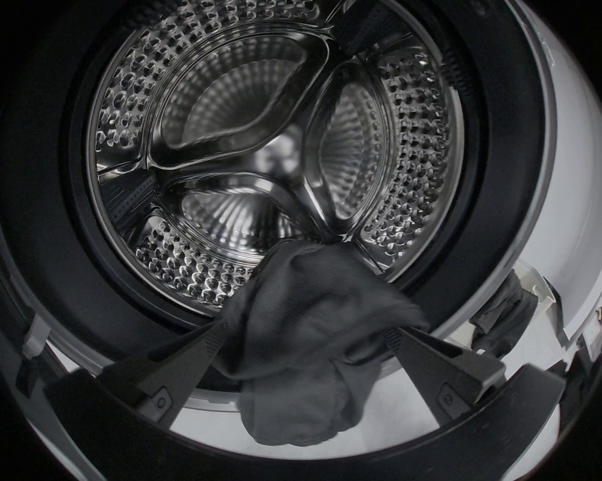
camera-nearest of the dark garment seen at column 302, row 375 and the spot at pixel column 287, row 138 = the dark garment seen at column 302, row 375
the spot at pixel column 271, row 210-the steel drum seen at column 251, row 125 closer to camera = the steel drum seen at column 251, row 125
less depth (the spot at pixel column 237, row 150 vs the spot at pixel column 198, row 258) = the spot at pixel column 237, row 150
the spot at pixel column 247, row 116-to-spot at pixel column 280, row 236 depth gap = 0.145 m
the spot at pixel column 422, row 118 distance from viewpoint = 0.197 m
